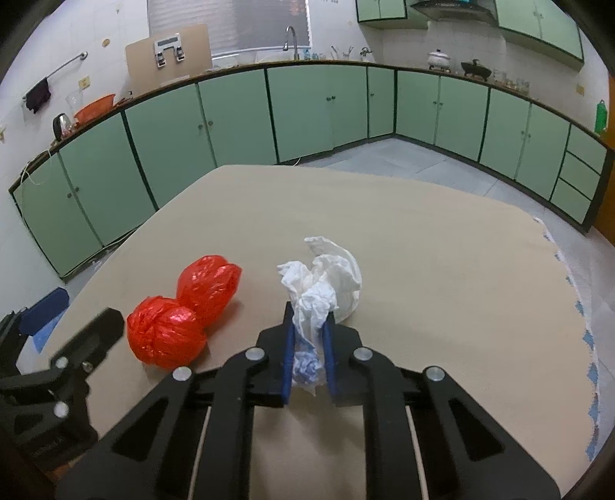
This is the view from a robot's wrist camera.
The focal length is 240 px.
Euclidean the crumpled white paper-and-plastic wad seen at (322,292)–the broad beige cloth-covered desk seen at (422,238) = 6 inches
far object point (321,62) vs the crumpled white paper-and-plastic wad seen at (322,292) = point (321,62)
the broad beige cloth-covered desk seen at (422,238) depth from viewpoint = 8 inches
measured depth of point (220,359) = 6 inches
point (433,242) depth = 8 inches
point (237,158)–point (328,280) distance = 56 inches
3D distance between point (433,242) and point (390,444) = 8 inches
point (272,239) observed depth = 9 inches
